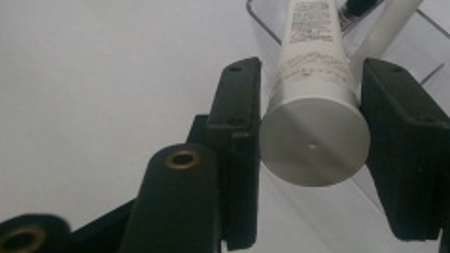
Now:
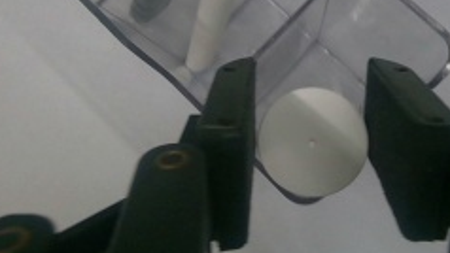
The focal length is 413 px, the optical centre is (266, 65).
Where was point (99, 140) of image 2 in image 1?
hidden
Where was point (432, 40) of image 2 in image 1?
out of view
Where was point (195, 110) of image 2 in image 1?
hidden
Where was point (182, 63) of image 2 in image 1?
hidden
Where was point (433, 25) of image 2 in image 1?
out of view
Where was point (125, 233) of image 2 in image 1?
on the gripper
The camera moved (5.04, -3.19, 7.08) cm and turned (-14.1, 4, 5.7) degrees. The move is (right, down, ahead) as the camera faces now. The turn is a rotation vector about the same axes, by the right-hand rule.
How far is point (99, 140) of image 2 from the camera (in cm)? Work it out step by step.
Match in image 1: hidden, so can't triangulate
Depth ≈ 20.9 cm
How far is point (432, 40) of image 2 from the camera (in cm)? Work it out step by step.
Match in image 1: out of view, so can't triangulate
Depth ≈ 11.2 cm
